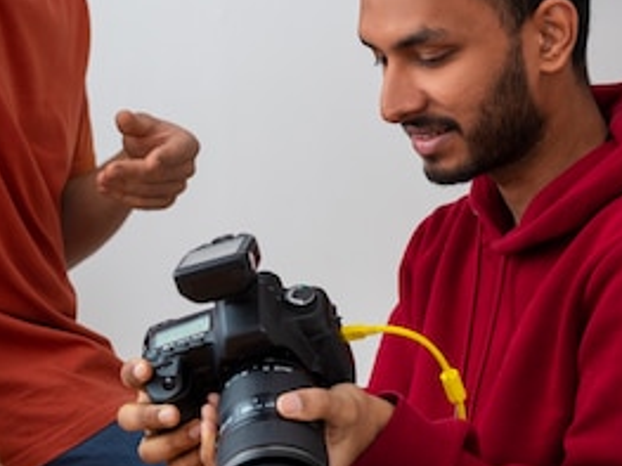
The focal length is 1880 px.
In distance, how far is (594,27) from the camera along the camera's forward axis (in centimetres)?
339

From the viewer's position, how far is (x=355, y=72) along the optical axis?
3183mm

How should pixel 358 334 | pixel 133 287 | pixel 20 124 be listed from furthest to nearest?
1. pixel 133 287
2. pixel 20 124
3. pixel 358 334

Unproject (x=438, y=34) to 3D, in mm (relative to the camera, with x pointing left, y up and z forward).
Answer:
(-86, 133, 1261)

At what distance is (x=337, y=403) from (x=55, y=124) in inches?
27.4

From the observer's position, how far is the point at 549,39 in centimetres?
130

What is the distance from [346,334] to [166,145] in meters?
0.54

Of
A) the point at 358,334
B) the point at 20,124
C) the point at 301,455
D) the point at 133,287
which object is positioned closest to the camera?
the point at 301,455

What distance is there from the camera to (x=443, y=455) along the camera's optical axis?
3.68ft

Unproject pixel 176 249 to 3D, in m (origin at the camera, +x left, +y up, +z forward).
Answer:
(0.22, -0.03, 3.05)

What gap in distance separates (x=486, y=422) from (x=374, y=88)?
198 centimetres

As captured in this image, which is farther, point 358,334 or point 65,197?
point 65,197

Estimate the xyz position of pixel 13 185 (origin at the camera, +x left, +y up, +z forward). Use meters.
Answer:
(0.25, 0.04, 1.58)

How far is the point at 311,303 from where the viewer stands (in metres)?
1.06

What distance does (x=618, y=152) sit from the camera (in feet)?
4.10

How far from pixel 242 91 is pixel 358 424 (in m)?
2.06

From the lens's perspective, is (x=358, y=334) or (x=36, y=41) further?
(x=36, y=41)

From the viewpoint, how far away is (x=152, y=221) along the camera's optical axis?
3030 millimetres

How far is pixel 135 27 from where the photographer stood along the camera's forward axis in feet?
9.91

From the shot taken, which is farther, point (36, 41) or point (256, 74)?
point (256, 74)

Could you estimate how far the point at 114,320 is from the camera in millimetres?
2992

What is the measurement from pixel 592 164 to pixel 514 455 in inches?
8.1

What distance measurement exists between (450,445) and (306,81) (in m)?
2.06
